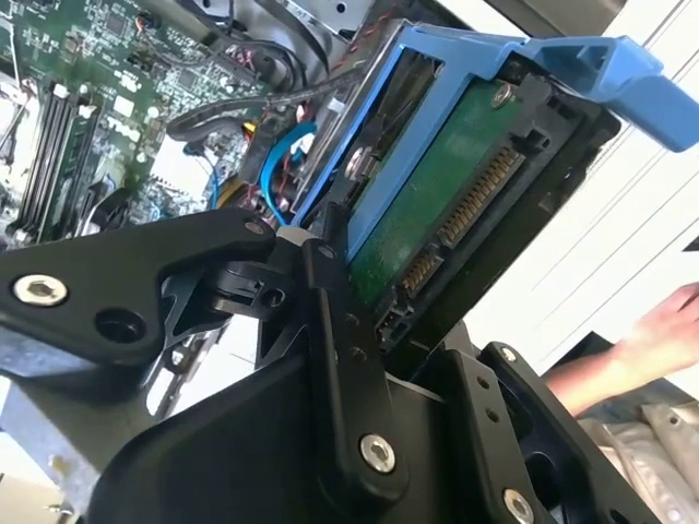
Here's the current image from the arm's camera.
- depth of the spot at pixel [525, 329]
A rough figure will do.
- ~46 centimeters.
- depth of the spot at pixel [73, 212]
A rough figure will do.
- ~37 centimeters.
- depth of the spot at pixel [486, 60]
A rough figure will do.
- ~10 centimeters.
